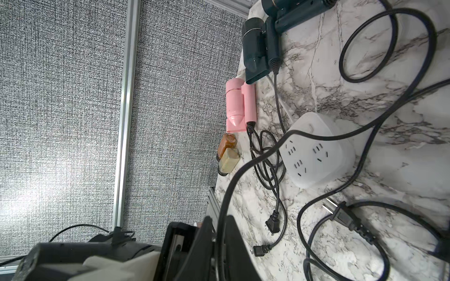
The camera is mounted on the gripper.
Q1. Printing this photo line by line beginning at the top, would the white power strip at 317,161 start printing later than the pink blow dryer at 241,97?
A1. yes

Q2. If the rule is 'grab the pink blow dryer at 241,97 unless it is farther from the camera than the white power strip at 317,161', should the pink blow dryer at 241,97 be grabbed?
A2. no

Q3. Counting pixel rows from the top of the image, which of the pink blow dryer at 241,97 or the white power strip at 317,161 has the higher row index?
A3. the white power strip

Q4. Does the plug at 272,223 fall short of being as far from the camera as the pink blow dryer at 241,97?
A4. yes

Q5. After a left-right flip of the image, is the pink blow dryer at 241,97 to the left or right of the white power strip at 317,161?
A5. right

